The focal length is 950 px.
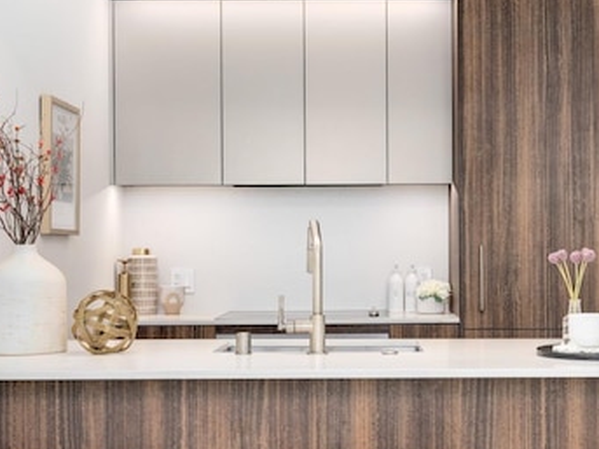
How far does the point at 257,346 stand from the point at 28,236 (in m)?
0.89

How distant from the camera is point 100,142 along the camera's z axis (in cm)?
459

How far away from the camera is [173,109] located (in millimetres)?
4725

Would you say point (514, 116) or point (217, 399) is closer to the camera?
point (217, 399)

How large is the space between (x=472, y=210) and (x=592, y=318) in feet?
5.36

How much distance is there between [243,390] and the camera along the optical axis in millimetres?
2604

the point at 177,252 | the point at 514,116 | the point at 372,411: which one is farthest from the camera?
the point at 177,252

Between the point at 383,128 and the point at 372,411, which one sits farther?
the point at 383,128

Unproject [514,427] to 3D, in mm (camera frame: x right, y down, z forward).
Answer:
(591, 558, 2545)

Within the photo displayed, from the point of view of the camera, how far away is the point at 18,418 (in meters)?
2.65

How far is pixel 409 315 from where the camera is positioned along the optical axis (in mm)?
4571

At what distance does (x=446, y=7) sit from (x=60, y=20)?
5.96 ft

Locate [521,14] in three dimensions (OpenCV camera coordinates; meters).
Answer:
(1.00, -0.95, 4.28)

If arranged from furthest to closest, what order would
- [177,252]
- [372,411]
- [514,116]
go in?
[177,252] → [514,116] → [372,411]

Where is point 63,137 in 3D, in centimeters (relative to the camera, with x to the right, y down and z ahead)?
(-95, -35, 396)

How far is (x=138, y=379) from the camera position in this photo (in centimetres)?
260

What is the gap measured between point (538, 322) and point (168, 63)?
2173mm

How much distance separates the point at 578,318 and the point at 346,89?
230 centimetres

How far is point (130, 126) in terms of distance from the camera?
4730 millimetres

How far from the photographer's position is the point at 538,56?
13.9 ft

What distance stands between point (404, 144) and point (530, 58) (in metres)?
0.74

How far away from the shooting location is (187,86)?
186 inches
